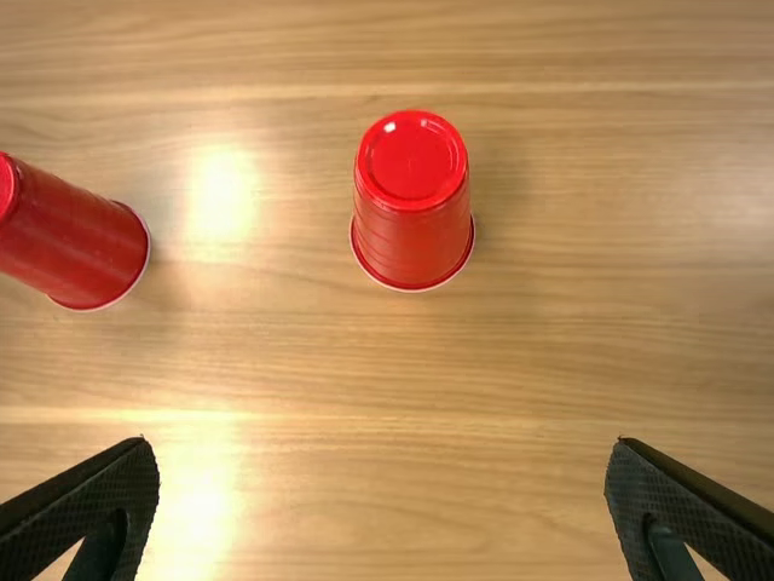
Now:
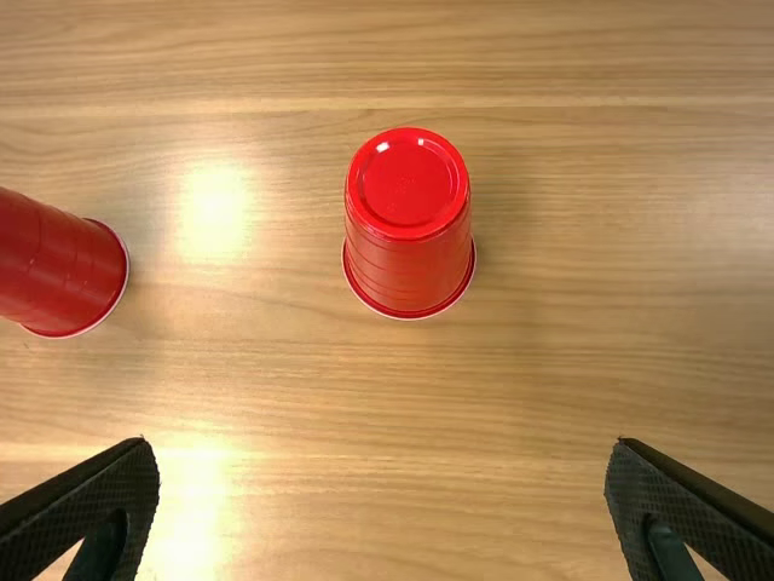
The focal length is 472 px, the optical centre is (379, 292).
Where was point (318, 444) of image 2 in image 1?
[329, 406]
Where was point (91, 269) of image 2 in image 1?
[116, 246]
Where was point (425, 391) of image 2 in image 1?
[427, 357]
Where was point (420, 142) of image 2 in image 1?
[423, 123]
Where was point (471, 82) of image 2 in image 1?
[470, 70]
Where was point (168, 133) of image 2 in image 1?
[184, 119]
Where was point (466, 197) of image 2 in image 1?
[464, 174]
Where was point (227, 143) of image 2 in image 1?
[241, 128]
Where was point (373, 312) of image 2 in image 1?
[379, 285]
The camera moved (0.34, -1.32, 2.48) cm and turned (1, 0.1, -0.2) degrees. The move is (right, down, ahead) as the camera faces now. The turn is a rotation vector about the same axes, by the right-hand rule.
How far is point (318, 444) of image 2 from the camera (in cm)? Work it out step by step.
Same point in image 1: (329, 406)
Lens distortion: small
Without the rotation = (329, 406) rotated by (-1, -0.1, 0.2) degrees = (328, 415)
Shift in y = 415 - 444 = -29 px
Pixels from centre = 415 - 292 = 123 px
Depth = (focal length * move down - pixels from centre * move ahead) / shift = (472 * (-1.32) - 123 * 2.48) / (-29) = (-623.04 - 305.04) / (-29) = -928.08 / (-29) = 32.0 cm
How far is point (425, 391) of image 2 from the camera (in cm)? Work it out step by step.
Same point in image 1: (427, 357)
Lens distortion: small
Without the rotation = (427, 357) rotated by (-1, -0.1, 0.2) degrees = (426, 366)
Shift in y = 366 - 391 = -25 px
Pixels from centre = 366 - 292 = 74 px
Depth = (focal length * move down - pixels from centre * move ahead) / shift = (472 * (-1.32) - 74 * 2.48) / (-25) = (-623.04 - 183.52) / (-25) = -806.56 / (-25) = 32.3 cm
